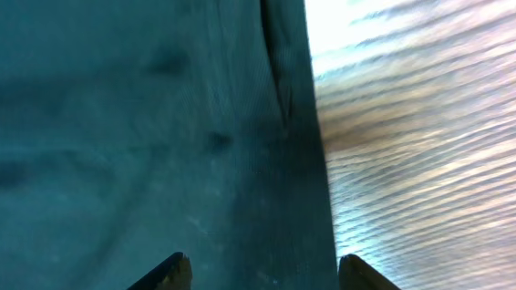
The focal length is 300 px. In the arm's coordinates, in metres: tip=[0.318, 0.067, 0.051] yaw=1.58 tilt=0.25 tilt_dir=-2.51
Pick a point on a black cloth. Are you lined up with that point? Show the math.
Black cloth: pixel (149, 159)
Where the gripper would land: (281, 201)
Offset right in the picture ≈ -0.075 m
Offset up in the picture ≈ 0.019 m
Picture right, in the arm's axes = (cos(yaw), sin(yaw)) = (cos(1.58), sin(1.58)) = (-0.009, 1.000)
Picture up, in the arm's axes = (-sin(yaw), cos(yaw)) = (-1.000, -0.009)
Move = offset right · picture right + offset up · picture up = -0.075 · (-0.009, 1.000) + 0.019 · (-1.000, -0.009) = (-0.018, -0.075) m
Goal = tip + move = (0.318, 0.067) + (-0.018, -0.075) = (0.300, -0.008) m
Length of the move = √((-0.018)² + (-0.075)²) = 0.077 m
Lined up (within 0.02 m)? 0.077 ≥ 0.02, so no
